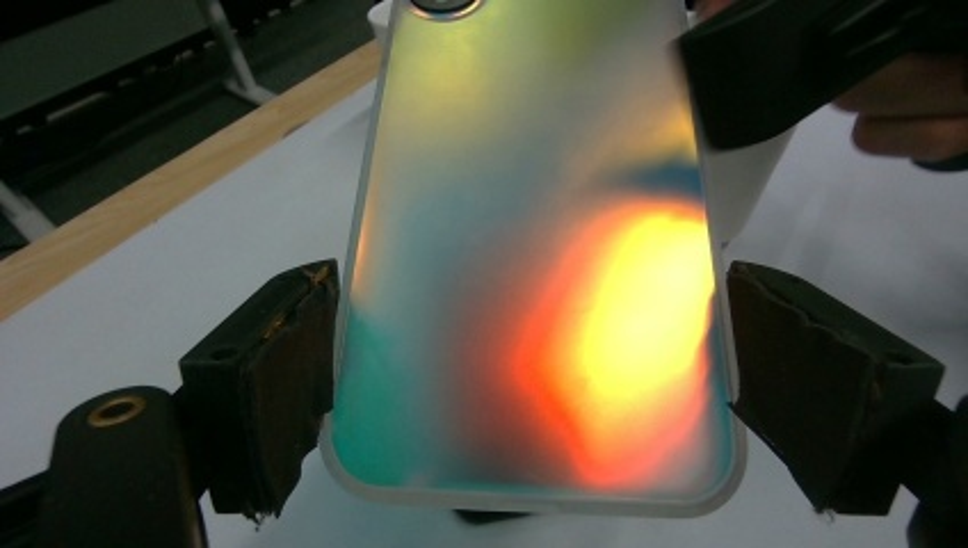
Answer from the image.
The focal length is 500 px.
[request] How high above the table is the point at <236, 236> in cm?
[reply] Around 0.0 cm
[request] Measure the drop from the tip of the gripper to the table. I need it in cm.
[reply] Around 13.8 cm
